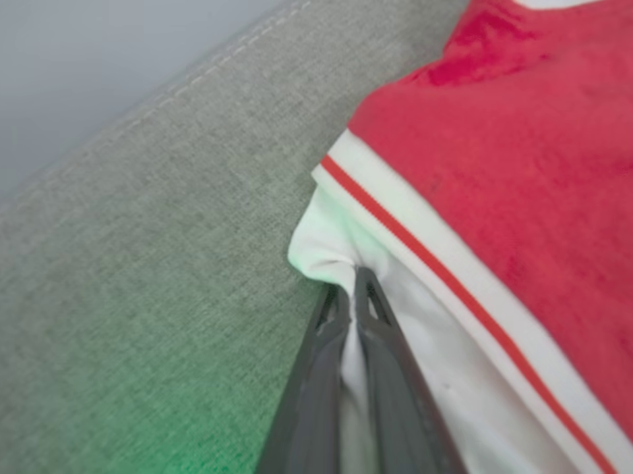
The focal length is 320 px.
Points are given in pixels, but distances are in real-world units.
How distant is point 211,267 from point 290,177?
Answer:
3.7cm
Work out how far point 211,153 is from the camera's viewpoint.
Answer:
10.8cm
how far away is point 428,36 from the camera in this shot
Answer:
12.0cm
Find the depth of point 290,177.
Answer:
10.8cm
Is point 287,309 more distant from the camera than 5cm? Write 1 for yes and 0 for no.
Answer:
1
For this image, determine the depth of point 254,198.
Answer:
10.7cm
